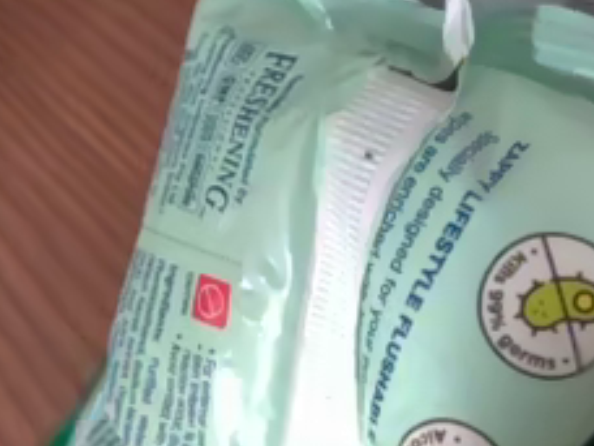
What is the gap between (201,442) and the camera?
107 mm

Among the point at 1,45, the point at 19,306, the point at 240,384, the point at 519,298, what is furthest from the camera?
the point at 1,45

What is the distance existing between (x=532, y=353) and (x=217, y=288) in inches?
1.72

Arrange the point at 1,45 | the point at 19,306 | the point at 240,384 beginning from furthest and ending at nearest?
the point at 1,45, the point at 19,306, the point at 240,384

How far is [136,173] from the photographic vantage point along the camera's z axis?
0.161 meters

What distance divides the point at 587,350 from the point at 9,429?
0.119 meters

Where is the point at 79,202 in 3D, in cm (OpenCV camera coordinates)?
(-4.0, -0.3, 16.7)

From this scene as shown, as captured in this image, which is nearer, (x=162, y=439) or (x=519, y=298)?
(x=519, y=298)

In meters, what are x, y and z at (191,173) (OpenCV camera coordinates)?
(-0.013, -0.006, 0.114)

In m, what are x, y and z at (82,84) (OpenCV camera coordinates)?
(-0.041, -0.026, 0.173)

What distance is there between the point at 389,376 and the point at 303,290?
0.066ft

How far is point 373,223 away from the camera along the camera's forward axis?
9.1 cm

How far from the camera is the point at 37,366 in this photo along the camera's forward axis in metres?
0.162

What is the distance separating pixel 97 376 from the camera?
6.04 inches

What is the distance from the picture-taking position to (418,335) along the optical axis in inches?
3.28

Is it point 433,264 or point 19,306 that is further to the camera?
point 19,306

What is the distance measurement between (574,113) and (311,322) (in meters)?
0.038

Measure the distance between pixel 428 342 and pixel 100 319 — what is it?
3.49 inches

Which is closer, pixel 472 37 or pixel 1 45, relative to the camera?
pixel 472 37

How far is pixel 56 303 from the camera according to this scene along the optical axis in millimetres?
164

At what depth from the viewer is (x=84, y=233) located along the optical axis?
164 mm

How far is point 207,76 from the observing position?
0.387 feet
